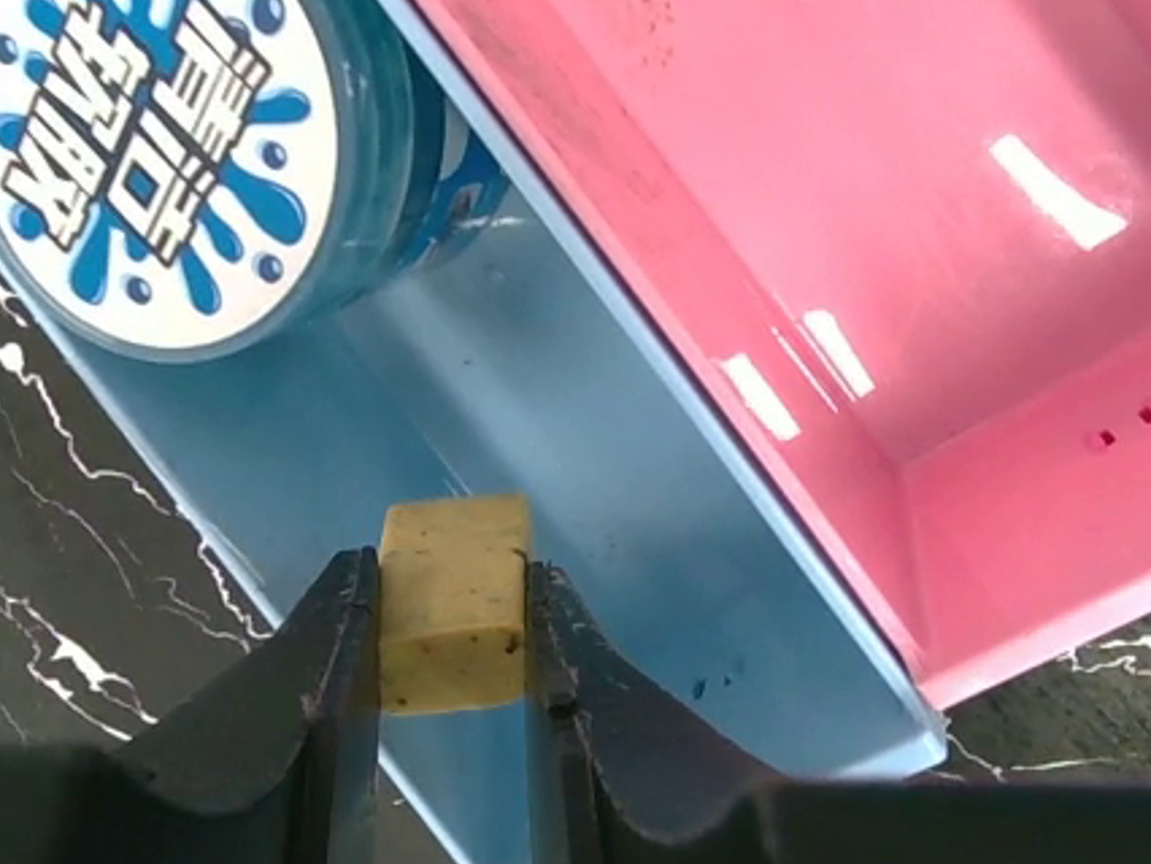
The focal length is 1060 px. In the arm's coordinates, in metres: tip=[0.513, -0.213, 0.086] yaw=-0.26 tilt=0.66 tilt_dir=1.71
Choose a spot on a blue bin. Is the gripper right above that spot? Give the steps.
Blue bin: at (512, 417)
Going straight down, the gripper lands at: (460, 575)
Offset right in the image: about -0.009 m (measured parallel to the ground, though from here the point appears right of the landing spot)
Offset up in the image: about 0.008 m
Image right, in the arm's axes = (cos(yaw), sin(yaw)) = (cos(-0.26), sin(-0.26)) = (0.966, -0.257)
Image up, in the arm's axes = (-sin(yaw), cos(yaw)) = (0.257, 0.966)
Move = offset right * image right + offset up * image up = -0.009 * (0.966, -0.257) + 0.008 * (0.257, 0.966) = (-0.007, 0.010) m
Target = tip + move = (0.513, -0.213) + (-0.007, 0.010) = (0.506, -0.203) m
Length of the move = sqrt((-0.007)^2 + 0.010^2) = 0.012 m
Lined up (within 0.02 m)? 0.012 < 0.02, so yes
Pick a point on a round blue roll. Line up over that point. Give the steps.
Round blue roll: at (160, 112)
Going straight down, the gripper lands at: (460, 575)
Offset right in the image: about -0.039 m
Offset up in the image: about 0.063 m
Image right, in the arm's axes = (cos(yaw), sin(yaw)) = (cos(-0.26), sin(-0.26)) = (0.966, -0.257)
Image up, in the arm's axes = (-sin(yaw), cos(yaw)) = (0.257, 0.966)
Move = offset right * image right + offset up * image up = -0.039 * (0.966, -0.257) + 0.063 * (0.257, 0.966) = (-0.021, 0.071) m
Target = tip + move = (0.513, -0.213) + (-0.021, 0.071) = (0.492, -0.142) m
Length of the move = sqrt((-0.021)^2 + 0.071^2) = 0.074 m
Already lined up (within 0.02 m)? 0.074 >= 0.02, so no
